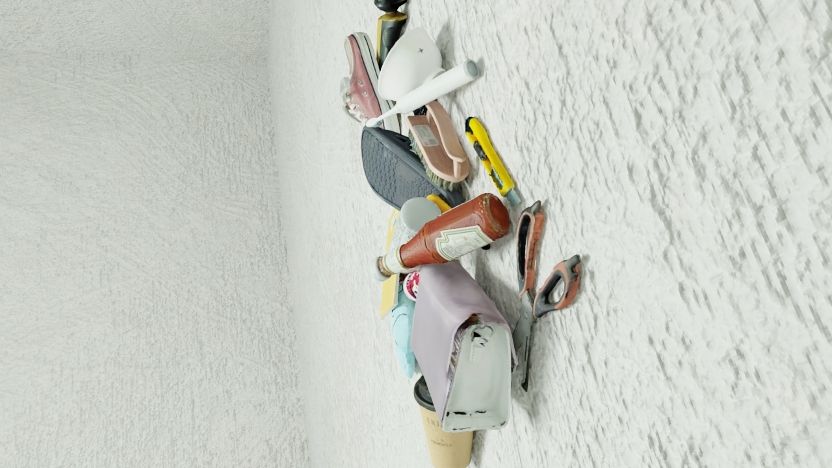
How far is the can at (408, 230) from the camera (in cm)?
86.7
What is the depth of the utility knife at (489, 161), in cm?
74.9
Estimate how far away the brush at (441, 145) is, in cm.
84.4
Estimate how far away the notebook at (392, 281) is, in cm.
110.7
